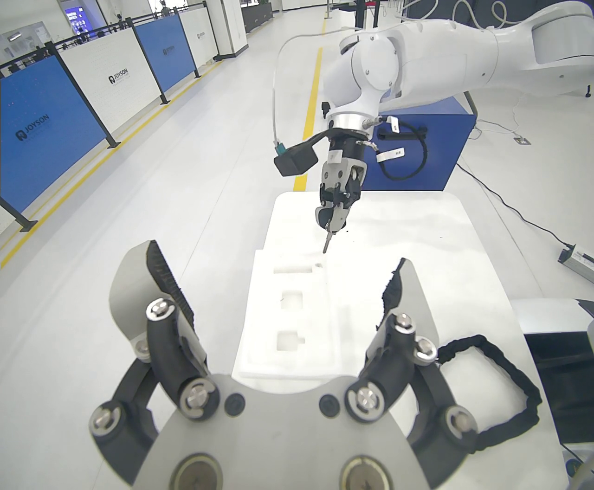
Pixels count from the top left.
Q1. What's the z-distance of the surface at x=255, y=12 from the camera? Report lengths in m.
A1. 5.633 m.

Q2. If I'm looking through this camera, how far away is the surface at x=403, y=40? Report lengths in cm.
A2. 29.4 cm.

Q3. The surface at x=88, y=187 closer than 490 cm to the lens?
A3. Yes.

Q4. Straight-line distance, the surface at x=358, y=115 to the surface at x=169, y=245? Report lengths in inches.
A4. 60.9 in.

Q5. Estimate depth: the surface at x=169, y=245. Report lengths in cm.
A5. 155.3 cm.

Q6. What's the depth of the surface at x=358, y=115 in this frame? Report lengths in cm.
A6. 31.9 cm.

